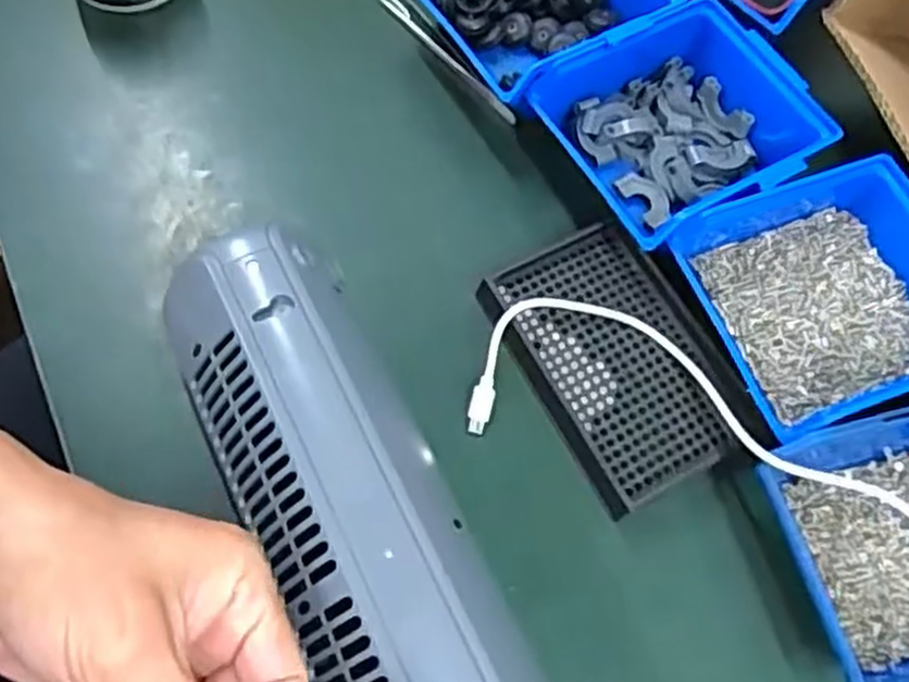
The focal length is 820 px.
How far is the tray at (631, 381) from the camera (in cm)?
42.5
